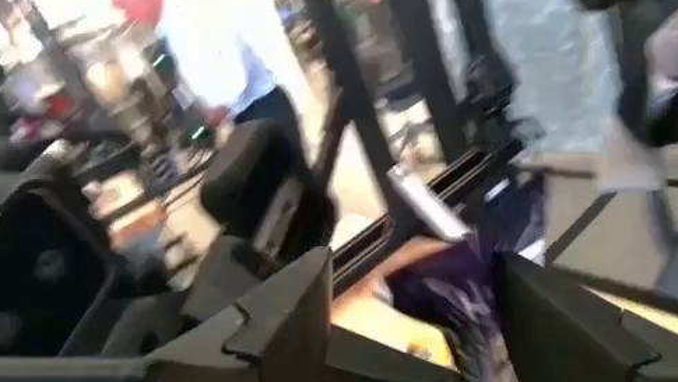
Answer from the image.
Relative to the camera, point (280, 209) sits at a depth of 184 millimetres.
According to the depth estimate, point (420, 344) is 471 millimetres from the camera.
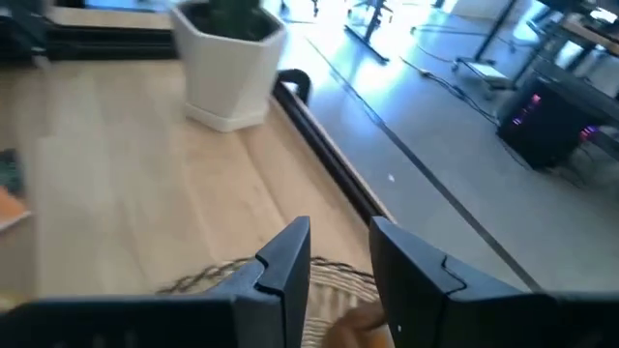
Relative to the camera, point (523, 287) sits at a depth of 1502 millimetres.
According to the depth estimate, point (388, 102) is 2480 millimetres from the camera.
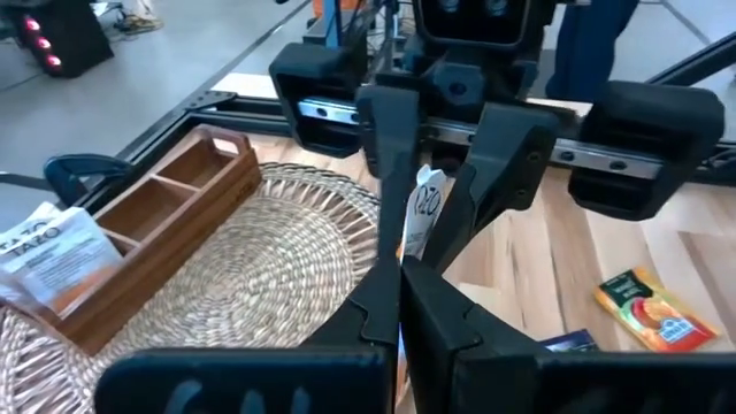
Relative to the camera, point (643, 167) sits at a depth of 151 millimetres.
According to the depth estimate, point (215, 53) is 3021 millimetres from the camera.
